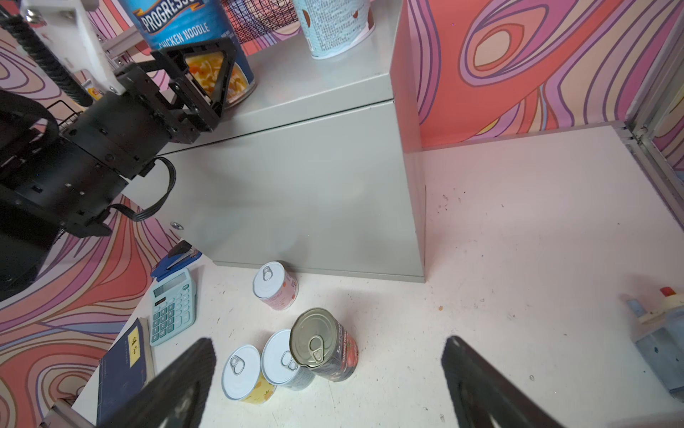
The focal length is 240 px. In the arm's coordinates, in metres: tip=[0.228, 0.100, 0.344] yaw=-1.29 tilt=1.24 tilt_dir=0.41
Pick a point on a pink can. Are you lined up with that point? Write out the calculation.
Pink can: at (274, 284)
Spot straight below the gripper: (413, 421)
Gap right in the picture ≈ -0.213 m
Gap up in the picture ≈ 0.201 m
Picture right, in the arm's axes = (cos(yaw), sin(yaw)) = (cos(-1.29), sin(-1.29)) = (0.277, -0.961)
Picture up, in the arm's axes = (-sin(yaw), cos(yaw)) = (0.961, 0.277)
Move = gap right × picture right + gap up × picture up = -0.213 × (0.277, -0.961) + 0.201 × (0.961, 0.277) = (0.134, 0.260) m
New position = tip + move = (0.228, 0.100) + (0.134, 0.260) = (0.362, 0.360) m
Length of the move = √(0.134² + 0.260²) = 0.292 m
Lined up (within 0.02 m)? 0.292 ≥ 0.02, so no
